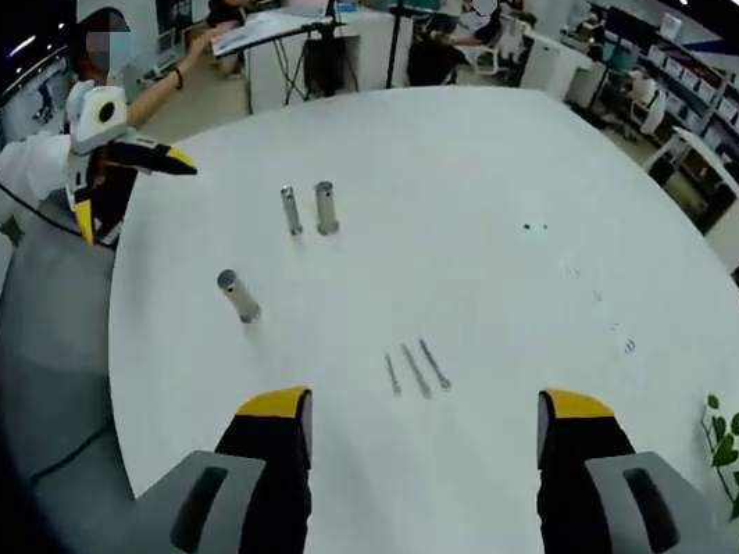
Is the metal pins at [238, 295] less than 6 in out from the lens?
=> No
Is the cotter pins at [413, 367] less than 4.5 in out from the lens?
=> No
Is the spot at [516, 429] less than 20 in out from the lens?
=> Yes
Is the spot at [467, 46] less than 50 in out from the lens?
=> No
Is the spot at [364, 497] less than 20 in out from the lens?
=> Yes
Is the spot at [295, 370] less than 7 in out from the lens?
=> No
